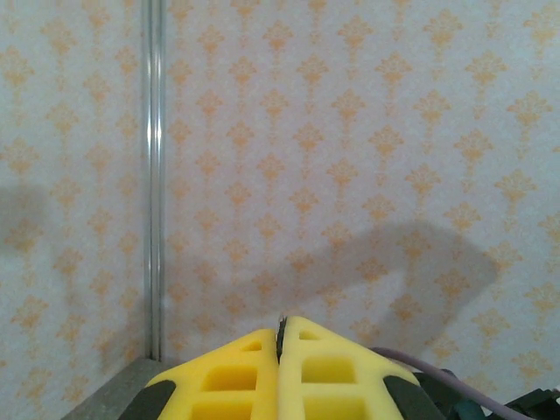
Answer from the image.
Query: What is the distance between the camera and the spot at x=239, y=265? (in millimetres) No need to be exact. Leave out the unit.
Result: 747
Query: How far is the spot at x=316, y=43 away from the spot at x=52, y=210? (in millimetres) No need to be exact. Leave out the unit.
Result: 540
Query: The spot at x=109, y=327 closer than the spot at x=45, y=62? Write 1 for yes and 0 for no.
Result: 0
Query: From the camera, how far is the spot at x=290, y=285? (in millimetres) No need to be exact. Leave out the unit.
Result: 716
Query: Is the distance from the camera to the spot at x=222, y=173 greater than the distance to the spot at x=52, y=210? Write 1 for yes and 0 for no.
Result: 1
